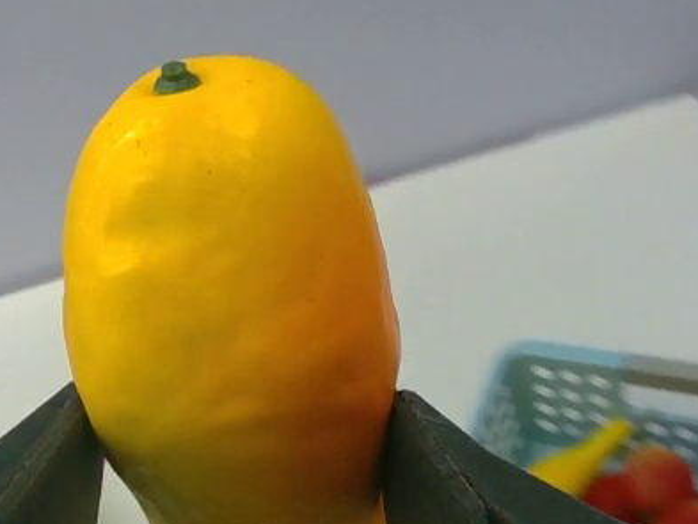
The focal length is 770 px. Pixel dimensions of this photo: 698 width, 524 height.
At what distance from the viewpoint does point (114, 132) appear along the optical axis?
112 mm

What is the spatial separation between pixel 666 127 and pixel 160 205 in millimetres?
666

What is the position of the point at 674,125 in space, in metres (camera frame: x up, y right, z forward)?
(0.115, 0.273, 0.697)

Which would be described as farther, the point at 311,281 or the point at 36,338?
the point at 36,338

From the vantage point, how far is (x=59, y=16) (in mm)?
597

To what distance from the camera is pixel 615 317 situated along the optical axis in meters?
0.555

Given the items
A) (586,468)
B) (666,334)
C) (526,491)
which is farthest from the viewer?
(666,334)

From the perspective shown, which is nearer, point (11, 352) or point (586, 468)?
point (586, 468)

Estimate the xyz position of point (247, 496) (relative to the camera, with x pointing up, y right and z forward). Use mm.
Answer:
(-38, -16, 121)

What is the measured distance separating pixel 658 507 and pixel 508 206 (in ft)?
1.090

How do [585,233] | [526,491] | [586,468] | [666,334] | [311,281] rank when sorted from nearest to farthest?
1. [526,491]
2. [311,281]
3. [586,468]
4. [666,334]
5. [585,233]

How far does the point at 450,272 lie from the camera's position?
62.4 centimetres

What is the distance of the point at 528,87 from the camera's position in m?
0.702

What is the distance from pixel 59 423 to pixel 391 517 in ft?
0.190

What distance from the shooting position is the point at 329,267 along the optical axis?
0.117 metres

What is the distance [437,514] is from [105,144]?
70 mm

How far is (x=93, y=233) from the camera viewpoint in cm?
11.1

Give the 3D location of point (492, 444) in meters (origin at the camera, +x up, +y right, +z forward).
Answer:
(-0.102, 0.078, 0.434)

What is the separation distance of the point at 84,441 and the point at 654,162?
0.627 meters

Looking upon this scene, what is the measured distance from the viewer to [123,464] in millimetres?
121

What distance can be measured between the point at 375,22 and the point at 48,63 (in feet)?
0.885

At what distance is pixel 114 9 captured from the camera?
0.601 metres

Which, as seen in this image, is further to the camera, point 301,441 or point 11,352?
point 11,352
